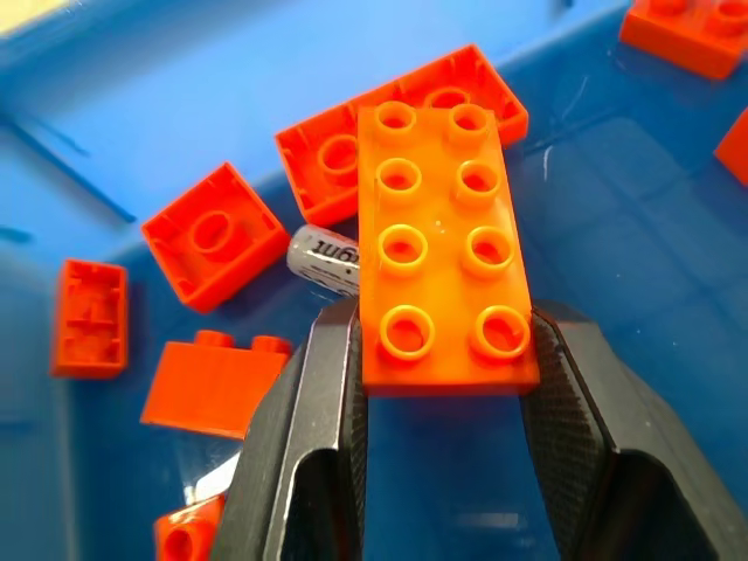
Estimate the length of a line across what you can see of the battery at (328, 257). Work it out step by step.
Actual size ≈ 1.4 cm
Endpoints: (318, 283), (337, 234)
Size in the image = √((337 − 318)² + (283 − 234)²) = 53 px
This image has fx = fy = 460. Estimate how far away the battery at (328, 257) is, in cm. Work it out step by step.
Distance = focal length × actual size ÷ size in the image = 460 × 1.4 ÷ 53 = 12.2 cm
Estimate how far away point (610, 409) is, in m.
0.06
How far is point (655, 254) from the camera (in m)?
0.11
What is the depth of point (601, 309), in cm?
10.8
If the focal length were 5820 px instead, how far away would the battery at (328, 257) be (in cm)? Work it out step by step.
Distance = focal length × actual size ÷ size in the image = 5820 × 1.4 ÷ 53 = 153.7 cm
